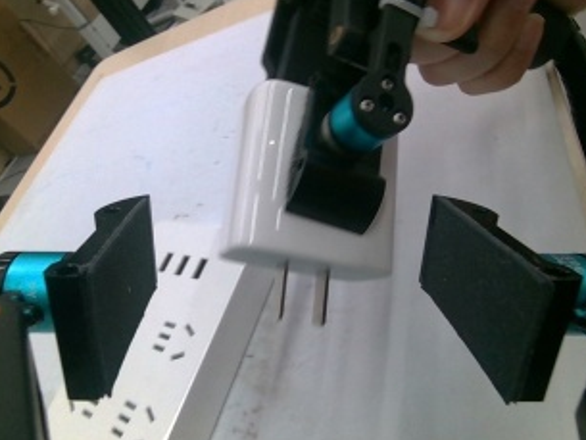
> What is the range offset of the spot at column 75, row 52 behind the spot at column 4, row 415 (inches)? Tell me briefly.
Estimated 94.5 in.
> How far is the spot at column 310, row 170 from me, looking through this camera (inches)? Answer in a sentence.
The depth is 4.3 in.
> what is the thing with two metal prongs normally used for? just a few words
charging electronic devices
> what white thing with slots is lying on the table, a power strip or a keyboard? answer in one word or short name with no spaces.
powerstrip
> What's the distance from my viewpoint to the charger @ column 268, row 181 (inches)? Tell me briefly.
Estimated at 4.5 in.
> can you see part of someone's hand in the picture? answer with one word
yes
